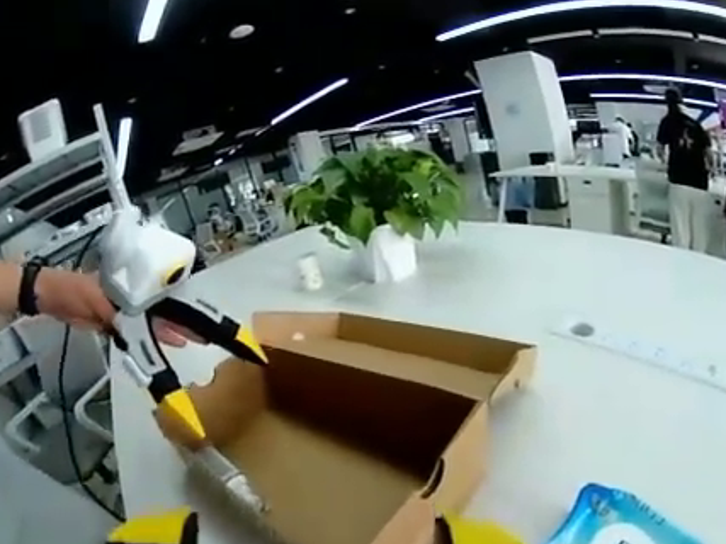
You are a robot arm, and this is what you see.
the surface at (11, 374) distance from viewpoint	1.32 meters
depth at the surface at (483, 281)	0.70 meters
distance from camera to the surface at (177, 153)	5.26 meters
